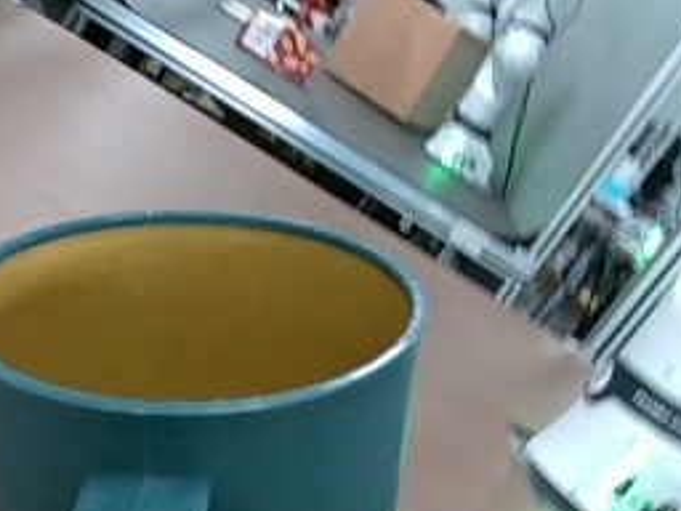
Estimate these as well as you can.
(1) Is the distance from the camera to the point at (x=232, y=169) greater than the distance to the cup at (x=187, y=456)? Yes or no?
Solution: Yes.
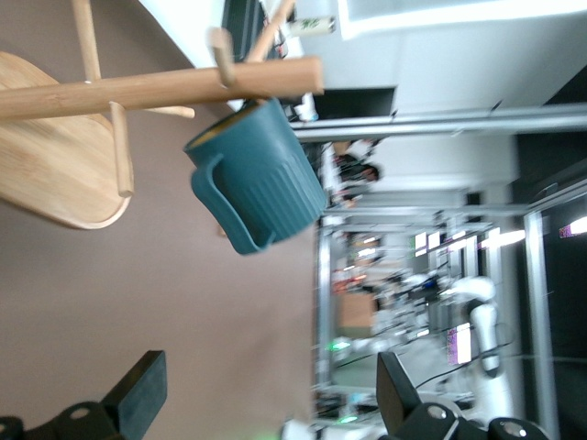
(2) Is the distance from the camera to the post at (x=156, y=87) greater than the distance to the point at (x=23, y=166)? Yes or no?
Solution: No.
